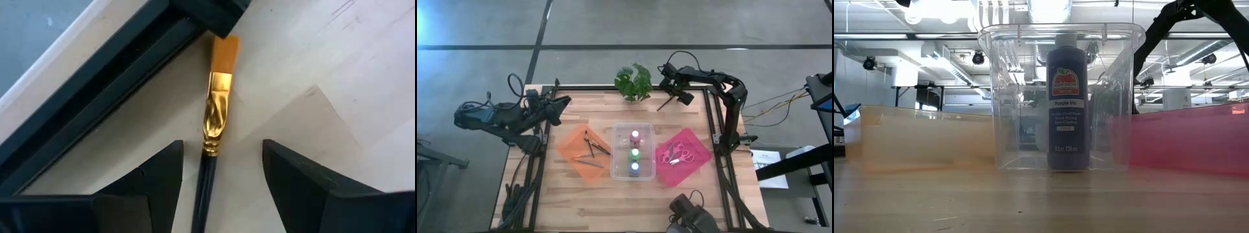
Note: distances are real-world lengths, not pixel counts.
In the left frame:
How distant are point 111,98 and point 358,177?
0.130 m

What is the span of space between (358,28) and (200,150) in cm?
9.3

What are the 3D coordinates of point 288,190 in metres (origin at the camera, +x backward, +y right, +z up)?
(-0.079, 0.031, -0.029)

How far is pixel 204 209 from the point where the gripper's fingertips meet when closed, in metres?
0.035

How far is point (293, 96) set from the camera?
10.2cm

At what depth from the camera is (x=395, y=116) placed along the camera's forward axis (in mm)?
102

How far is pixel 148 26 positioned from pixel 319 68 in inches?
3.08

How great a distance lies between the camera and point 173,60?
100 mm

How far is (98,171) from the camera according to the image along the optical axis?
0.115 metres

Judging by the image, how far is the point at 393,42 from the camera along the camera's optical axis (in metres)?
0.094

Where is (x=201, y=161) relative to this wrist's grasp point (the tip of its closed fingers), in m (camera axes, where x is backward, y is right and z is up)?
(0.000, -0.013, -0.006)

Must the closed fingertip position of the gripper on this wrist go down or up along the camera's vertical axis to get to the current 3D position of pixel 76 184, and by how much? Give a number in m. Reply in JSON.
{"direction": "down", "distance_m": 0.021}

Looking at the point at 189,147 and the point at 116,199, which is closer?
the point at 116,199

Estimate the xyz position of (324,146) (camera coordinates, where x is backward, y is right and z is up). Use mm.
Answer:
(-107, 60, -16)

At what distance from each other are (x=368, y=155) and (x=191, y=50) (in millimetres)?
104

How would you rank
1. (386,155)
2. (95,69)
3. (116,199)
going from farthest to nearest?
(386,155) → (95,69) → (116,199)

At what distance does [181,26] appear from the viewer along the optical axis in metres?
0.081

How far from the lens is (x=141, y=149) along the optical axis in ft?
0.363

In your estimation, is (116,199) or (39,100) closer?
(116,199)

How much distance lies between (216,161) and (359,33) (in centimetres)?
8.9

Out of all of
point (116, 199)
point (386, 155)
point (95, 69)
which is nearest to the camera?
point (116, 199)

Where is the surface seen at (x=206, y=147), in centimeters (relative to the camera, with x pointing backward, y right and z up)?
(-10.5, 0.0, -1.6)

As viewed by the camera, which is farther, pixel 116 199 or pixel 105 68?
pixel 105 68

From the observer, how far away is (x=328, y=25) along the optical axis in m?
0.094

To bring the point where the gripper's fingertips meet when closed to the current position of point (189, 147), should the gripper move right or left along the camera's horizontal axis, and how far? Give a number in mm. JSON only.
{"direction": "left", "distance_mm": 19}

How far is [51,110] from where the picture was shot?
0.092m

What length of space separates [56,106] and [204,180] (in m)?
0.077
